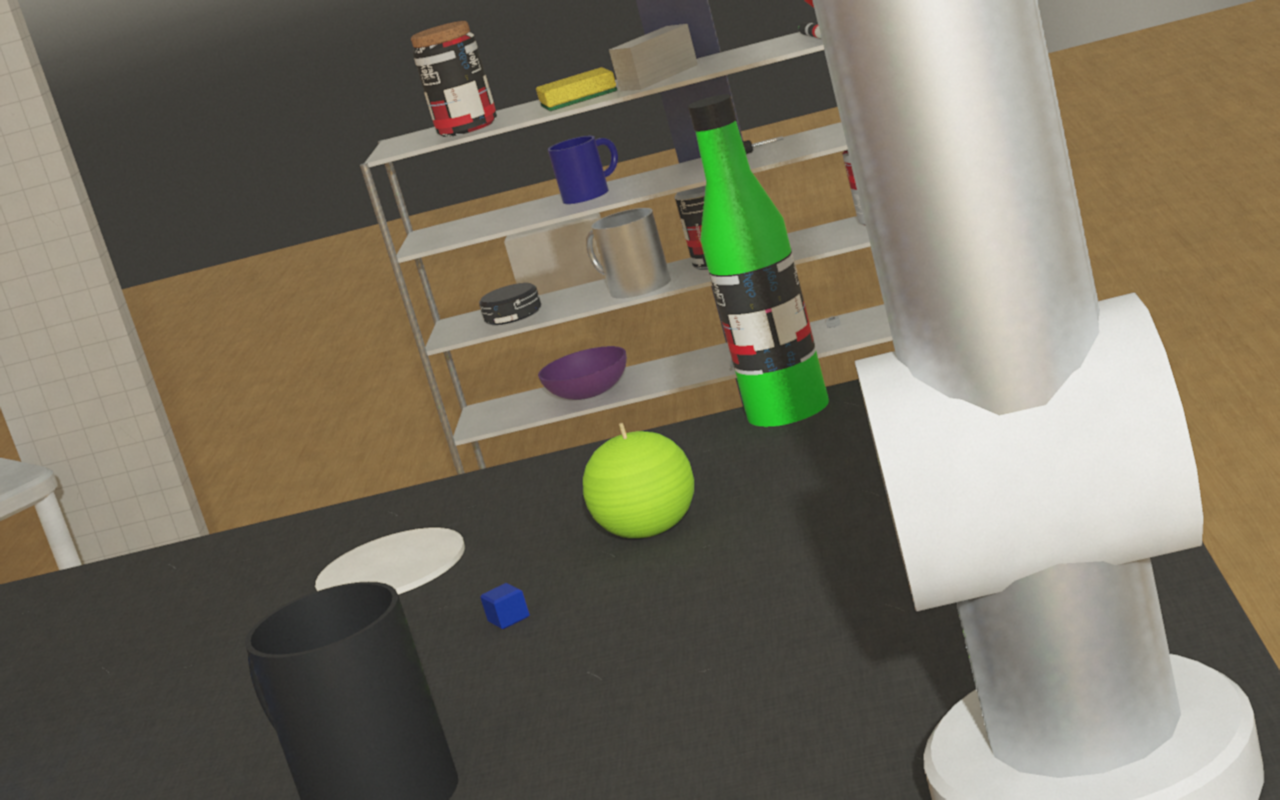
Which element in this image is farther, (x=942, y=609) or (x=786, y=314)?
(x=786, y=314)

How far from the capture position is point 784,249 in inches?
54.79

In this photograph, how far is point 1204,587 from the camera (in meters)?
1.02

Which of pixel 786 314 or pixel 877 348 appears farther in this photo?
pixel 877 348

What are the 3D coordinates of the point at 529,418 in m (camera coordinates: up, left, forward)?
(-0.026, 0.157, 2.844)

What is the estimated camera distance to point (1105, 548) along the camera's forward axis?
787mm

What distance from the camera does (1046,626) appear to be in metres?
0.80

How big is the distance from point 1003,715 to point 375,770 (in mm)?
329

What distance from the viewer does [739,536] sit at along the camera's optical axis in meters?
1.25

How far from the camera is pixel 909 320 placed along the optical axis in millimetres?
782

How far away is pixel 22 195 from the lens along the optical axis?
8.460 ft

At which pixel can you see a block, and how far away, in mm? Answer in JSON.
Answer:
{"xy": [504, 606], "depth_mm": 1206}

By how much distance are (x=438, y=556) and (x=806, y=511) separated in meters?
0.26

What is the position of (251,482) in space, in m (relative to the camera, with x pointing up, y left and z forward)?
(-0.159, 0.749, 3.864)

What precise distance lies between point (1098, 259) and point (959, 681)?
2.90 meters

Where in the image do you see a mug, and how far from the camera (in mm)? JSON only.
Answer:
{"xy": [350, 697], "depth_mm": 981}

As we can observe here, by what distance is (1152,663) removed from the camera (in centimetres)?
82.1

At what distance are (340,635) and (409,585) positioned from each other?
25.6 cm

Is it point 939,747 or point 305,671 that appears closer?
point 939,747
